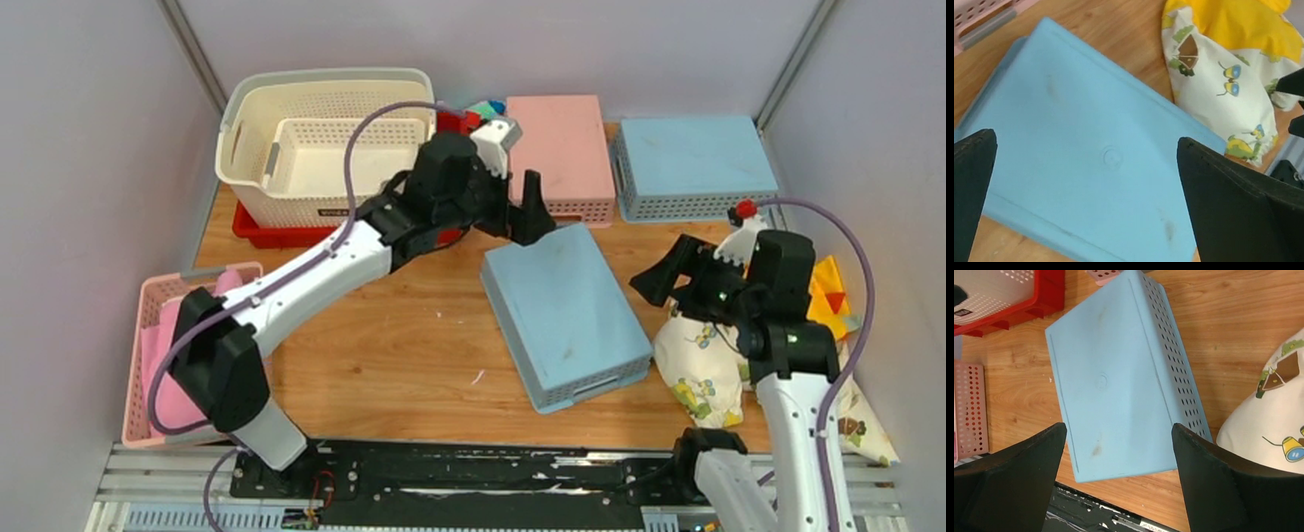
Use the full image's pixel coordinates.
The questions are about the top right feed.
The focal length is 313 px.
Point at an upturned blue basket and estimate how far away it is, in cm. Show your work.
Location: (1090, 148)
Edges: (1044, 244), (1150, 88)
Apparent size = √((1150 − 1044)² + (244 − 88)²) = 189 px
True size ≈ 19.5 cm
Depth = focal length × true size ÷ apparent size = 313 × 19.5 ÷ 189 = 32.3 cm
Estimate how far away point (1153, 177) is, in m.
0.33
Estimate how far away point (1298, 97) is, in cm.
49.2
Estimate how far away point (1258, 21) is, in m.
0.46
